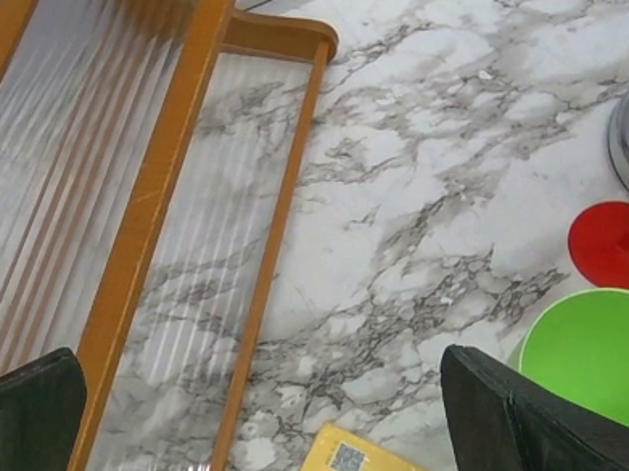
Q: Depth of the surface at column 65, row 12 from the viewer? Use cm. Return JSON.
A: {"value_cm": 51.5}
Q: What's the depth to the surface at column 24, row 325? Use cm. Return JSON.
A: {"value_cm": 46.2}
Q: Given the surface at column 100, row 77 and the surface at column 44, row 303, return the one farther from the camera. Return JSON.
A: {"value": "surface at column 100, row 77"}
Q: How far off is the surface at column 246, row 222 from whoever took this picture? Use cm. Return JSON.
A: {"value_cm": 49.3}
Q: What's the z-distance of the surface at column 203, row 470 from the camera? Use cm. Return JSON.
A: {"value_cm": 41.3}
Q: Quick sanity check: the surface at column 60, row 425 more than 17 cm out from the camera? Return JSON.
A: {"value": false}
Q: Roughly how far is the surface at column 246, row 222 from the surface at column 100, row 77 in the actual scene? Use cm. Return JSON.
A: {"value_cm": 19.2}
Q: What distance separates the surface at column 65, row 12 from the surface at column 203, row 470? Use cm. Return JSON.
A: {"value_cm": 37.6}
